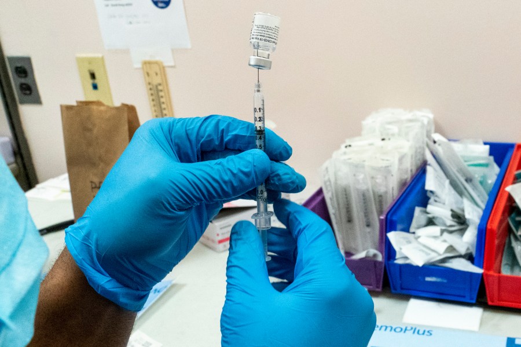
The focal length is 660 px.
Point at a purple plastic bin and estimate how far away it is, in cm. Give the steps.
Position in the image: (360, 266)
Edge pixels: (321, 188), (380, 290)
Size in the image = sqrt((380 - 321)**2 + (290 - 188)**2) = 118 px
Actual size ~ 13.5 cm
Depth = focal length * actual size / size in the image = 660 * 13.5 / 118 = 75.5 cm
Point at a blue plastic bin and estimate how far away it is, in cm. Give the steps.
Position in the image: (435, 273)
Edge pixels: (413, 294), (488, 142)
Size in the image = sqrt((488 - 413)**2 + (294 - 142)**2) = 169 px
Actual size ~ 18.7 cm
Depth = focal length * actual size / size in the image = 660 * 18.7 / 169 = 73.0 cm
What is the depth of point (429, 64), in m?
0.87
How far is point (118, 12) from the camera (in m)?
1.07
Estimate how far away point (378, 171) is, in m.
0.76
